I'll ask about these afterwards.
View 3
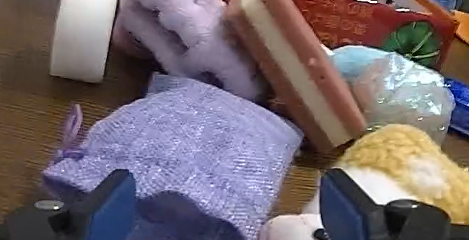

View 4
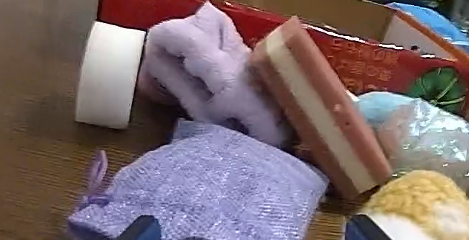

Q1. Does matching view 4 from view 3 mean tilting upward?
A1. yes

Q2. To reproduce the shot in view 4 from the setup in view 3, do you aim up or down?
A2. up

